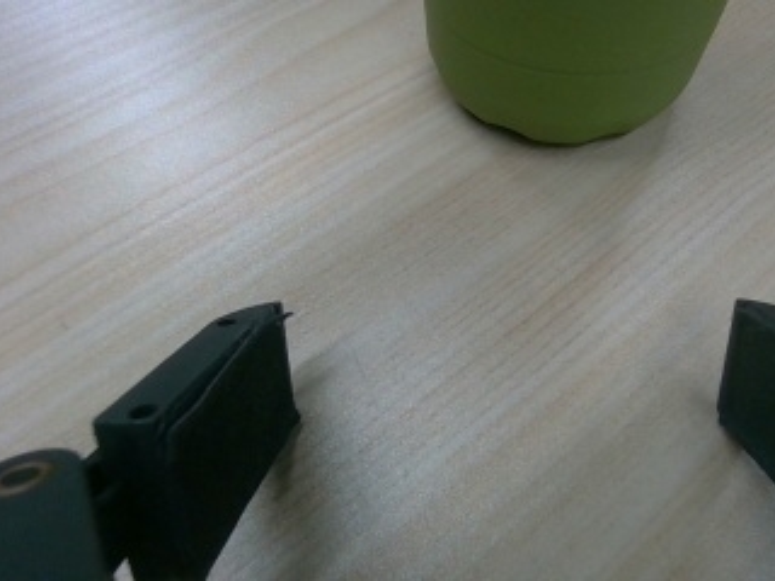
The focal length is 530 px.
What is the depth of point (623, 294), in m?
0.115
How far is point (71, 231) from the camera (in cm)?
12.1
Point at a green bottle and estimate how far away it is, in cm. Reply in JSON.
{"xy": [563, 68], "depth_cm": 11.1}
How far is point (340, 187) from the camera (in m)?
0.128
